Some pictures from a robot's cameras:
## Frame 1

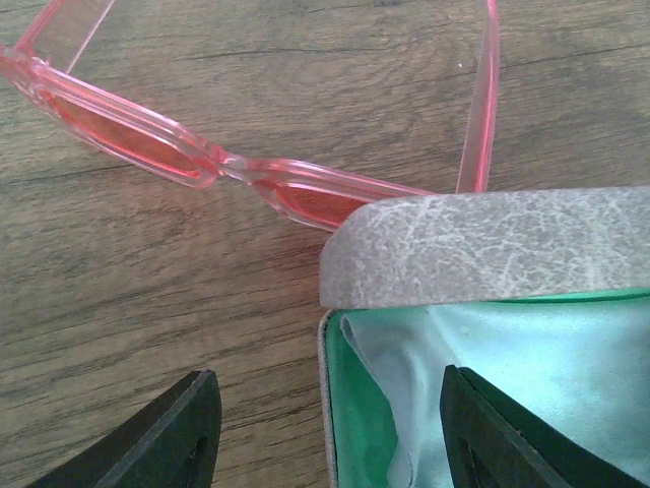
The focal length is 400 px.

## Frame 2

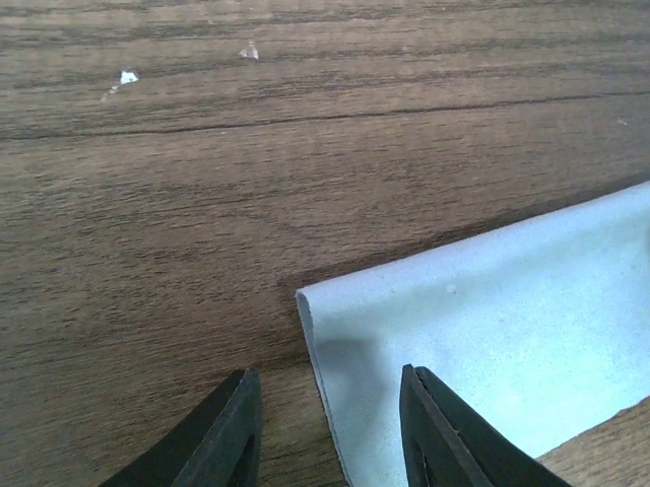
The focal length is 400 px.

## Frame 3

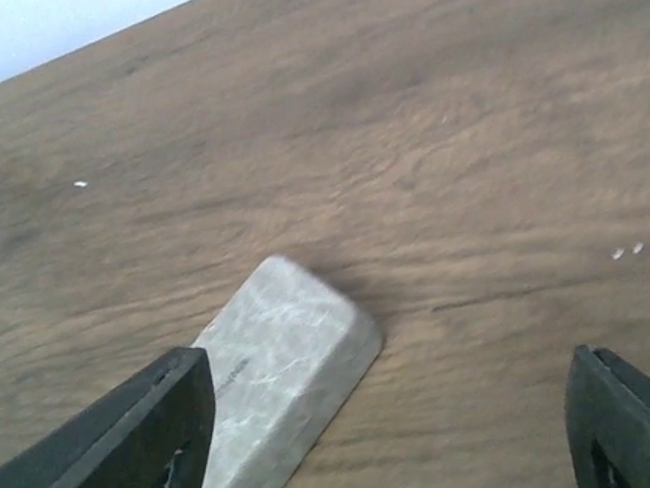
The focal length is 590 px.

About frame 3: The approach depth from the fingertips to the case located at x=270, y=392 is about 10 cm.
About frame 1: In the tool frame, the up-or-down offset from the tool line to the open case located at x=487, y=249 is 5 cm up.
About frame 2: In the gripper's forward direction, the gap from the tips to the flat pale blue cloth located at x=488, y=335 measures 2 cm.
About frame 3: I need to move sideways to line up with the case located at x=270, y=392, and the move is 5 cm left.
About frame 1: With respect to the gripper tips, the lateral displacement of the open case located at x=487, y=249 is 2 cm right.
